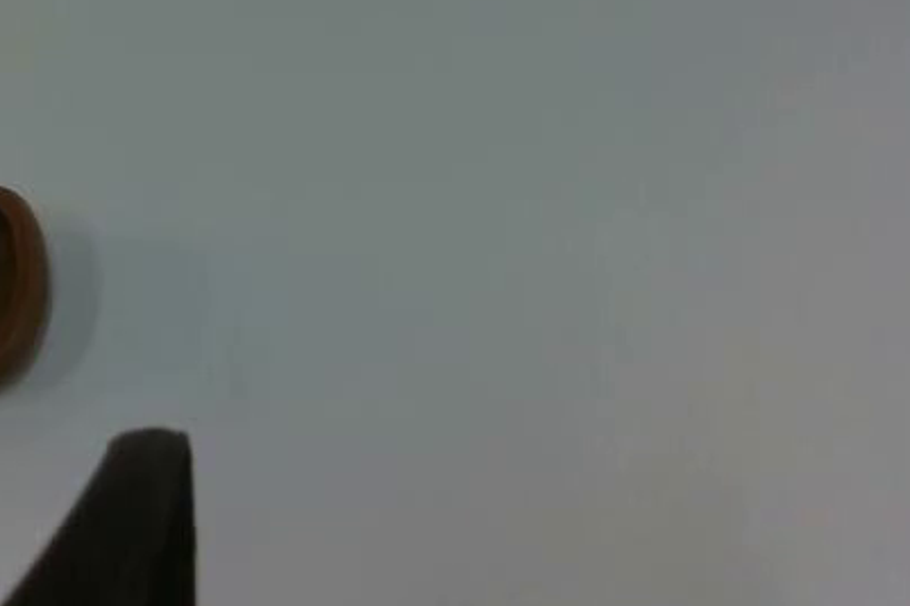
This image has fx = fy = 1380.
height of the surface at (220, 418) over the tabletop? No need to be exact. approx. 0 centimeters
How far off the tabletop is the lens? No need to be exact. approx. 38 centimeters
